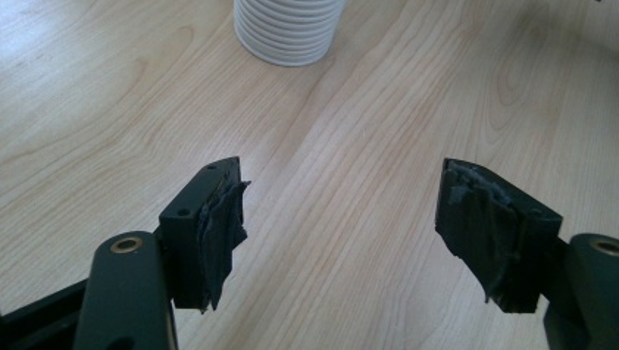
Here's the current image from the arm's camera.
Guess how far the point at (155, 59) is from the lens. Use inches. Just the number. 8.1
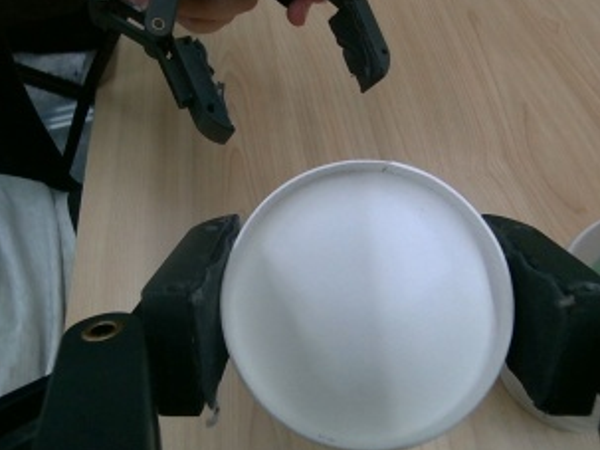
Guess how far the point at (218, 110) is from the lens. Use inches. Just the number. 6.8
